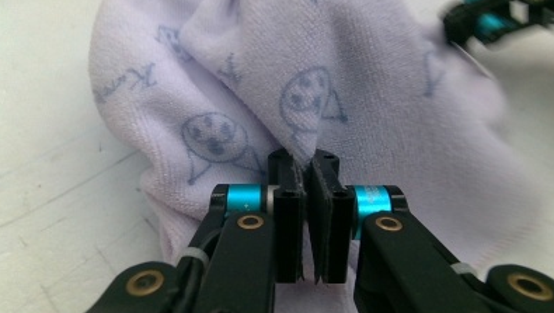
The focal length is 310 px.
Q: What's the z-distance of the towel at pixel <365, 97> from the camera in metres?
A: Relative to the camera, the towel at pixel <365, 97> sits at a depth of 0.116 m.
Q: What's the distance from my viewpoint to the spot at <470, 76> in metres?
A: Seen from the camera, the spot at <470, 76> lies at a depth of 0.214 m.
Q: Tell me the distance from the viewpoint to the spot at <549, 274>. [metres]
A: The z-distance from the camera to the spot at <549, 274> is 0.132 m.
